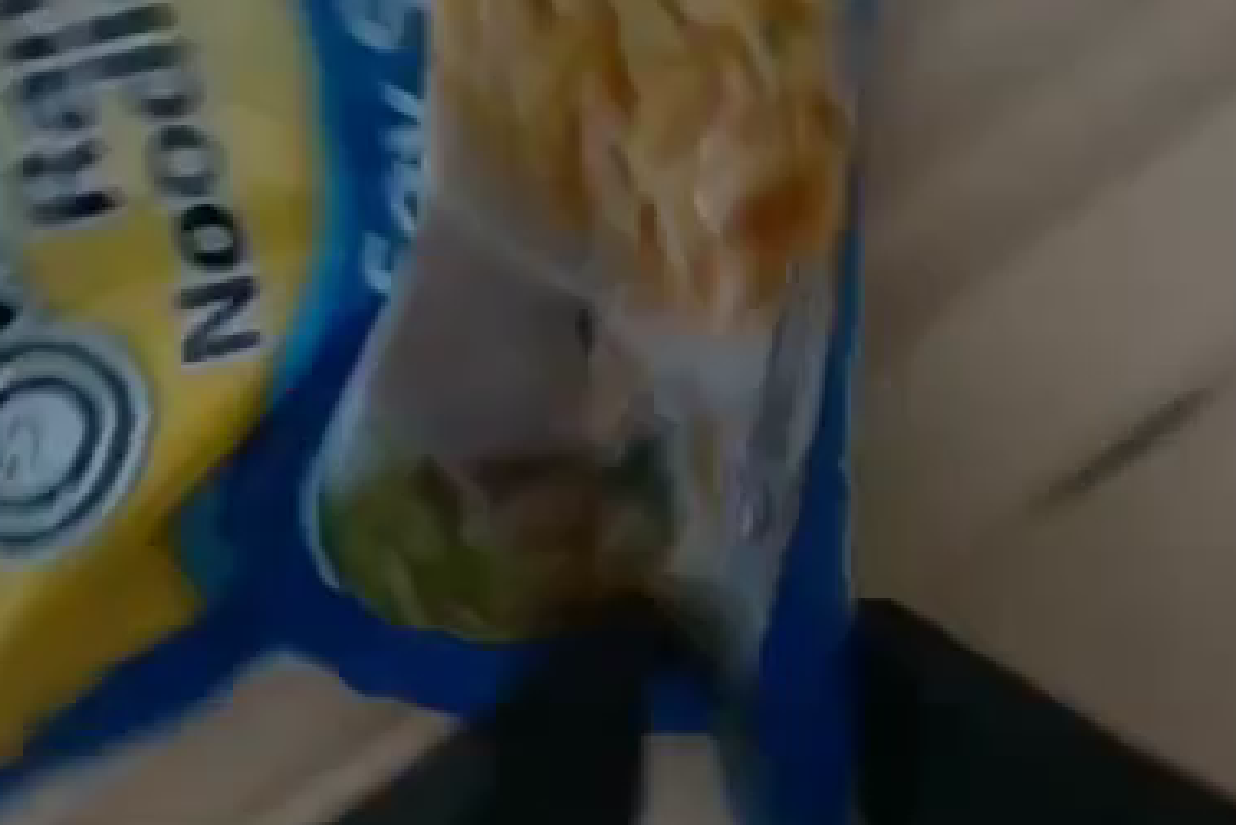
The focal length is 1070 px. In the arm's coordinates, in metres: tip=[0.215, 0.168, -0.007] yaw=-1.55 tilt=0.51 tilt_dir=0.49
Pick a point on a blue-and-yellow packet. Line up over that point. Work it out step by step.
Blue-and-yellow packet: pixel (392, 290)
Going straight down, the gripper lands at: (759, 649)
Gap right in the image ≈ -0.032 m
Gap up in the image ≈ 0.035 m
Image right, in the arm's axes = (cos(yaw), sin(yaw)) = (cos(-1.55), sin(-1.55)) = (0.021, -1.000)
Image up, in the arm's axes = (-sin(yaw), cos(yaw)) = (1.000, 0.021)
Move = gap right * image right + gap up * image up = -0.032 * (0.021, -1.000) + 0.035 * (1.000, 0.021) = (0.034, 0.033) m
Goal = tip + move = (0.215, 0.168) + (0.034, 0.033) = (0.249, 0.201) m
Distance to move = sqrt(0.034^2 + 0.033^2) = 0.047 m
Lined up before the move (within 0.02 m)? 0.047 >= 0.02, so no
